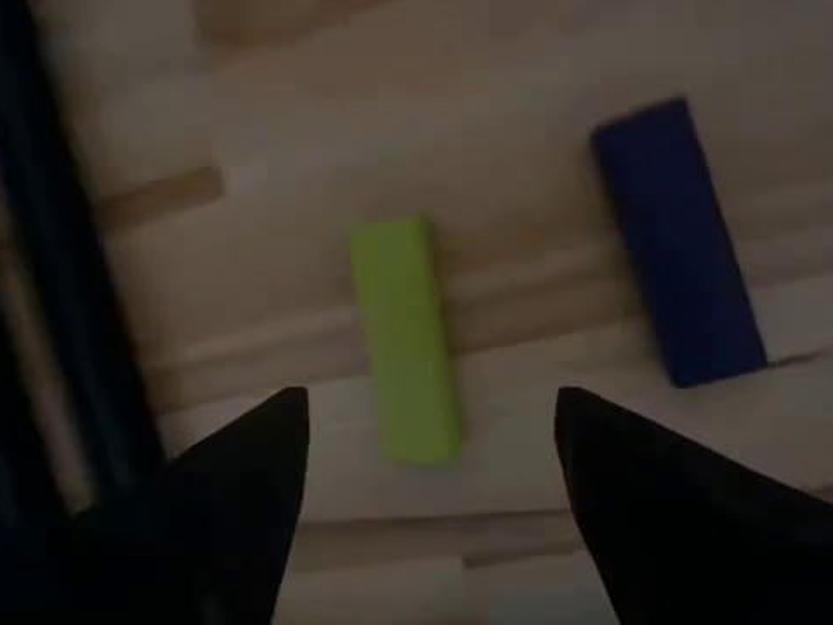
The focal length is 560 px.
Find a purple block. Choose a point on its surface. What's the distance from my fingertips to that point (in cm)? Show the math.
Where the fingertips would meet: at (434, 416), depth: about 11.0 cm
Purple block: at (679, 240), depth: about 14.8 cm
Ahead = object depth - fingertip depth = 14.8 - 11.0 = 3.8 cm
Right of the fingertips: about 6.8 cm
Down from the fingertips: about -4.0 cm
Straight-line distance = sqrt(ahead^2 + right^2 + down^2) = sqrt(3.8^2 + 6.8^2 + (-4.0)^2) = 8.8 cm
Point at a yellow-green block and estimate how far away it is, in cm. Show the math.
Location: (408, 361)
Opposite edges: (386, 222), (428, 465)
Size in pixels = sqrt((428 - 386)^2 + (465 - 222)^2) = 247 px
Physical size: about 7.6 cm
Distance from the camera = focal length * physical size / size in pixels = 560 * 7.6 / 247 = 17.2 cm
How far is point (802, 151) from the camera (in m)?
0.148
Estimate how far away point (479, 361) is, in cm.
17.7
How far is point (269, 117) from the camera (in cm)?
18.4
